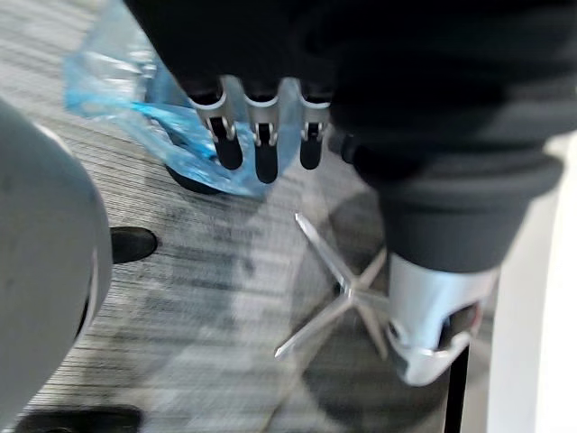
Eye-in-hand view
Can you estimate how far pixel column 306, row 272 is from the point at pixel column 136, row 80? 48.9 cm
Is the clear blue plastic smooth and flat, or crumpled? Crumpled
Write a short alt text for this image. A robot hand hovers over a grey streaked surface with a silver star-shaped object and crumpled blue plastic.
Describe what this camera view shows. Black and silver robotic fingers reach in from the top of the view over a grey, streaky surface. Below them is a silver object with thin arms spreading from a centre, and a crumpled piece of see-through blue plastic lies near the upper left. A large, smooth grey shape fills part of the left edge, and a bright white area runs down the right.
